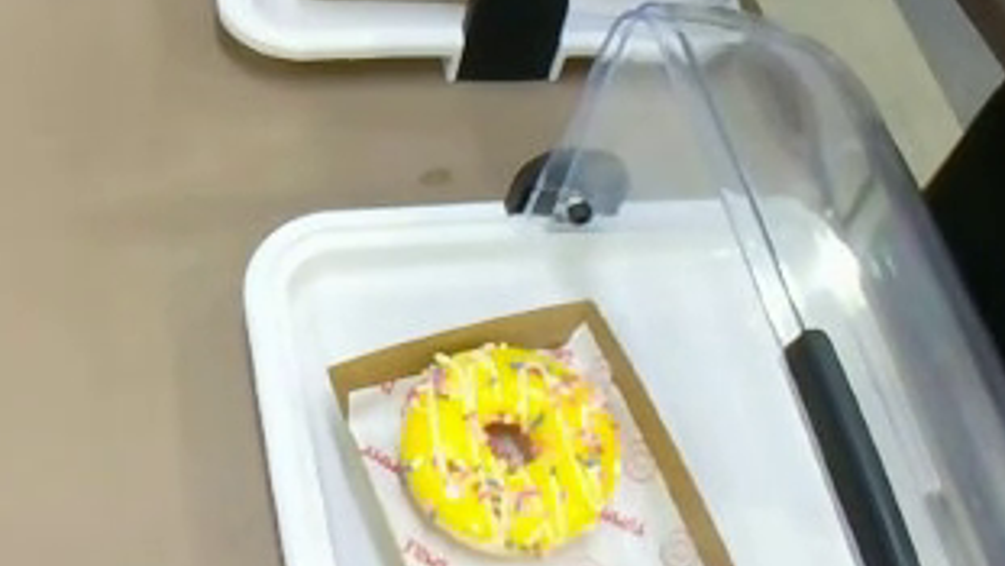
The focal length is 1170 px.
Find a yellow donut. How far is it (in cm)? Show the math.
Pixel: (505, 431)
Endpoints: (402, 449), (615, 449)
Size in pixels = 615 - 402 = 213 px
True size: about 9.1 cm
Depth = focal length * true size / size in pixels = 1170 * 9.1 / 213 = 50.0 cm
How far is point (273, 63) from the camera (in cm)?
59.5
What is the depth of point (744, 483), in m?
0.534
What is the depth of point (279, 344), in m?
0.483
